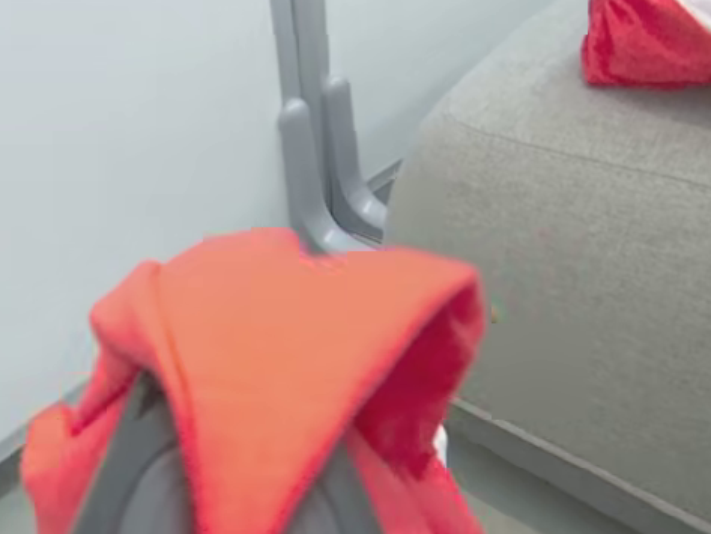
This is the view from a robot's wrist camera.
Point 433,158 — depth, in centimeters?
51.3 centimeters
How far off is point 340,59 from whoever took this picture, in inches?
30.2 inches
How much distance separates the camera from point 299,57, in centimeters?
72.4 centimeters
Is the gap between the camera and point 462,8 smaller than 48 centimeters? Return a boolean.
false
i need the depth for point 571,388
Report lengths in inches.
19.5 inches
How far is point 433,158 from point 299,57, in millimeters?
269 millimeters
